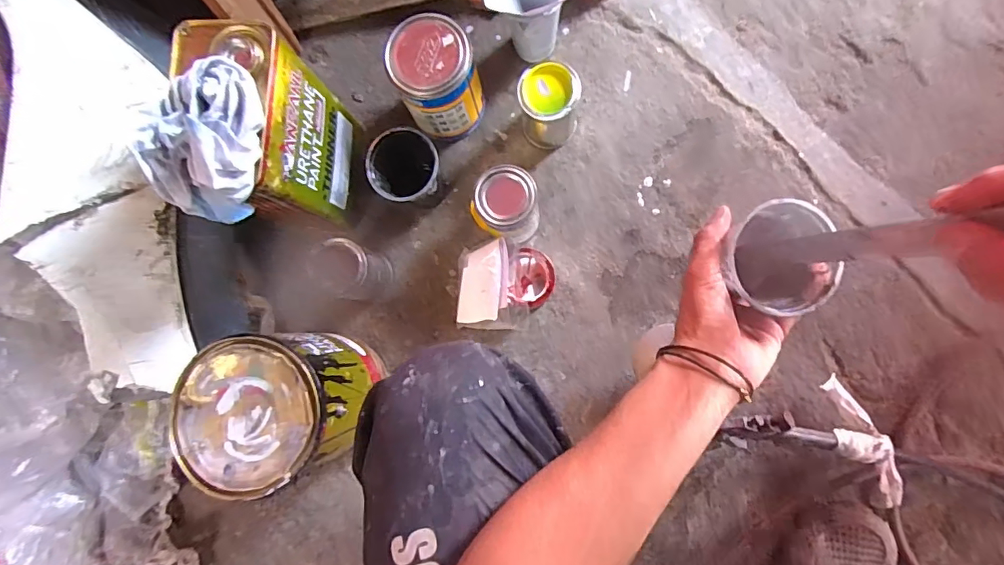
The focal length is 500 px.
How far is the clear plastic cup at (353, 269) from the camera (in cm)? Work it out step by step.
Opposite edges: (312, 252), (391, 288)
Real size ≈ 11.5 cm
Apparent size = √((391 − 312)² + (288 − 252)²) = 87 px
Distance from the camera = focal length × real size / apparent size = 500 × 11.5 / 87 = 66.1 cm
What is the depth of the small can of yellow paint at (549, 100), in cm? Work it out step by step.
Opposite edges: (549, 60), (549, 149)
Real size ≈ 11.6 cm
Apparent size = 149 − 60 = 89 px
Distance from the camera = focal length × real size / apparent size = 500 × 11.6 / 89 = 65.2 cm
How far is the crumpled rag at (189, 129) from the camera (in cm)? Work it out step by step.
Opposite edges: (217, 55), (217, 222)
Real size ≈ 16.1 cm
Apparent size = 222 − 55 = 167 px
Distance from the camera = focal length × real size / apparent size = 500 × 16.1 / 167 = 48.2 cm
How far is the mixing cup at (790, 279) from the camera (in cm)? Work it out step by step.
Opposite edges: (722, 263), (844, 263)
Real size ≈ 10.0 cm
Apparent size = 844 − 722 = 122 px
Distance from the camera = focal length × real size / apparent size = 500 × 10.0 / 122 = 41.0 cm
